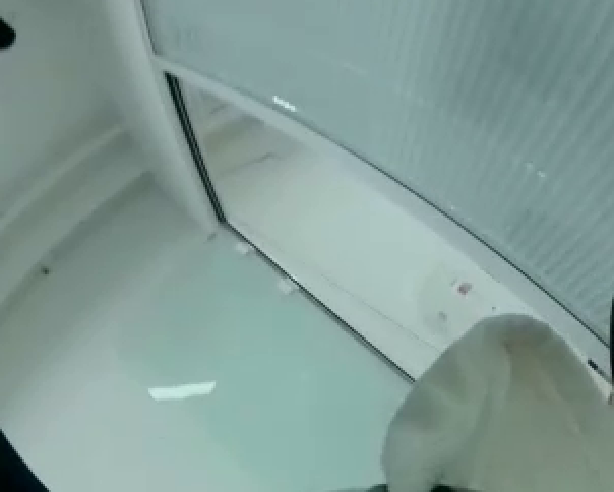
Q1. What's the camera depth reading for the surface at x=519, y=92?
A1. Around 0.34 m

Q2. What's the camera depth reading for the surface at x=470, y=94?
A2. Around 0.41 m

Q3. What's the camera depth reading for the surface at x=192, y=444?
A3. Around 1.27 m

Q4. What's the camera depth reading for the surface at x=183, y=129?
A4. Around 1.43 m

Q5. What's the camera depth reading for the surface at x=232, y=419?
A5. Around 1.29 m

